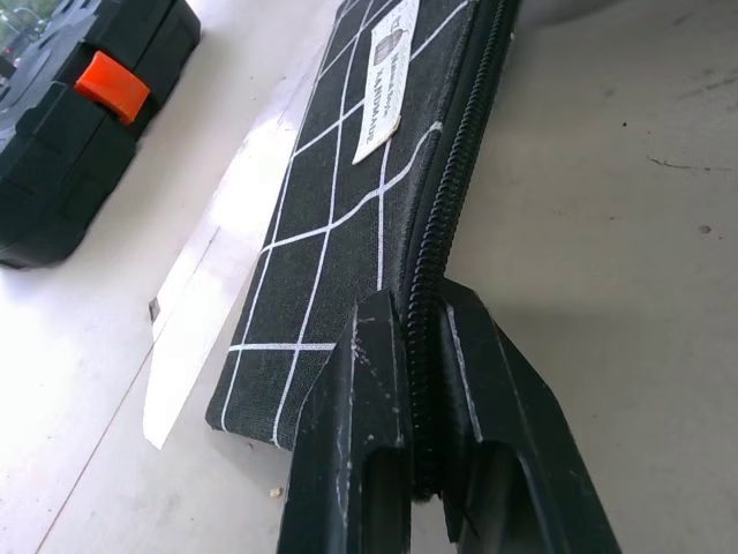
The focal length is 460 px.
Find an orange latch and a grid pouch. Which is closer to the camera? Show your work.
Orange latch: pixel (113, 87), depth ≈ 28.3 cm
Grid pouch: pixel (347, 221), depth ≈ 14.3 cm
Depths: 14.3 < 28.3
Closer: grid pouch
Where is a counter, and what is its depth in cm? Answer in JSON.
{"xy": [612, 209], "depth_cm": 12.1}
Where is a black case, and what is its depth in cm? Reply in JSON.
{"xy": [70, 127], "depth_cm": 26.8}
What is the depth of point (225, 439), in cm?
15.8
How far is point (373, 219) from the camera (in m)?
0.130
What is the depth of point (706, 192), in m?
0.111
